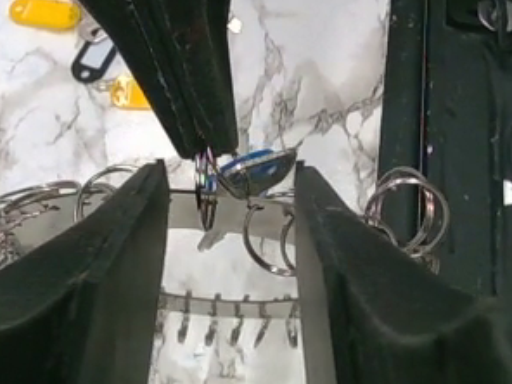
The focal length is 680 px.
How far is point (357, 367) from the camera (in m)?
0.068
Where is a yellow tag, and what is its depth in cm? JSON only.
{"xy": [44, 12], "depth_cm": 45.0}
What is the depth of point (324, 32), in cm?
46.2
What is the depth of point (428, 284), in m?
0.085
